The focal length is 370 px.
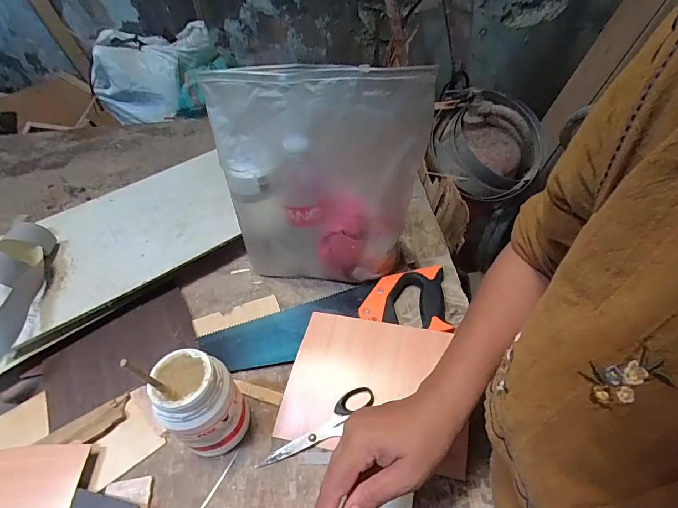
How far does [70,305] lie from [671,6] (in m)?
1.459

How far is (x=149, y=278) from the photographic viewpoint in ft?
1.852

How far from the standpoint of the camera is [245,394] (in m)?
0.478

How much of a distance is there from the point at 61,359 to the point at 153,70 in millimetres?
974

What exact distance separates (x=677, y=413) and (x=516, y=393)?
0.326 feet

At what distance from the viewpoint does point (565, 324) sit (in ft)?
0.751

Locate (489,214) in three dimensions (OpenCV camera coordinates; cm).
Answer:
(39.4, -10.3, 98.6)

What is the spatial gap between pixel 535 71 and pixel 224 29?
1.201 meters

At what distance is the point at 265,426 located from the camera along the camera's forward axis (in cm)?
45.6

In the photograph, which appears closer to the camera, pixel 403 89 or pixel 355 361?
pixel 403 89

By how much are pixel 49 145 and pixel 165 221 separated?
20.64 inches

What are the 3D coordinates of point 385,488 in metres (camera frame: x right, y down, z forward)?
(0.035, 0.177, 0.278)

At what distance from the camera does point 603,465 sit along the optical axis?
0.195 meters

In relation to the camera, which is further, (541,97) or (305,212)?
(541,97)

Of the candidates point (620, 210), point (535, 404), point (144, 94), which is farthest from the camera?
point (144, 94)

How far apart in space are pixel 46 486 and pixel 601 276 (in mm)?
550

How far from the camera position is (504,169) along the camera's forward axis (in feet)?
2.912

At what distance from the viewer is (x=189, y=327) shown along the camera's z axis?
55.3 centimetres

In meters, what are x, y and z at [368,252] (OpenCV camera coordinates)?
(0.042, -0.001, 0.538)

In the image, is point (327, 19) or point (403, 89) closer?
point (403, 89)

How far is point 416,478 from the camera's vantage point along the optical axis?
10.78 inches

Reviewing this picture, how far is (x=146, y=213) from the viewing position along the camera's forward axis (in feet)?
2.173

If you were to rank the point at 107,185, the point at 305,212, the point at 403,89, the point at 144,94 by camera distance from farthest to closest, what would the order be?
the point at 144,94 → the point at 107,185 → the point at 305,212 → the point at 403,89
